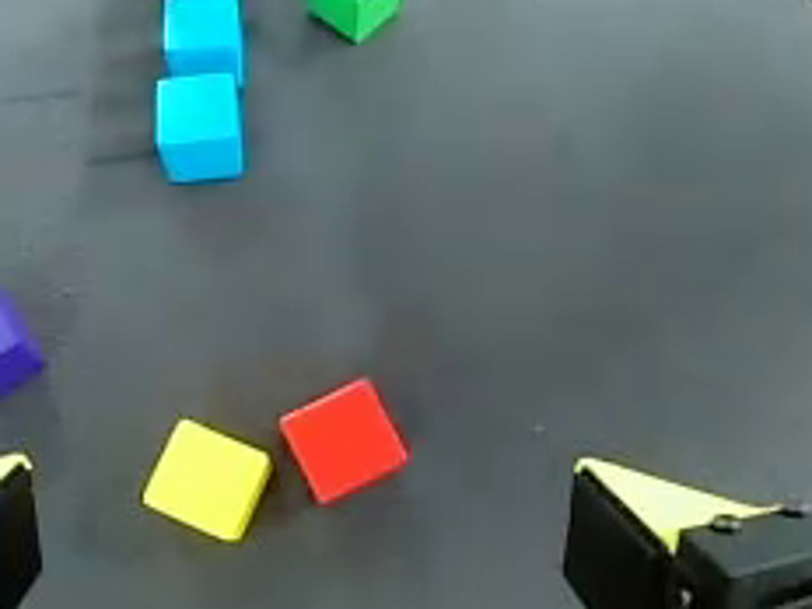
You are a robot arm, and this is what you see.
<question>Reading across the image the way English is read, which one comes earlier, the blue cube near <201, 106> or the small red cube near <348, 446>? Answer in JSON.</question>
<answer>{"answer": "the blue cube"}</answer>
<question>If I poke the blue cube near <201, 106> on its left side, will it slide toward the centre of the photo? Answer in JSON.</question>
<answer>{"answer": "yes"}</answer>
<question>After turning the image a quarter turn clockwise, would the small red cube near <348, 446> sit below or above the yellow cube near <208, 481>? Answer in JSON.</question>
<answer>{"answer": "below"}</answer>
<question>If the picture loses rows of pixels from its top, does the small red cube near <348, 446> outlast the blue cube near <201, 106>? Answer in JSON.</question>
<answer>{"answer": "yes"}</answer>
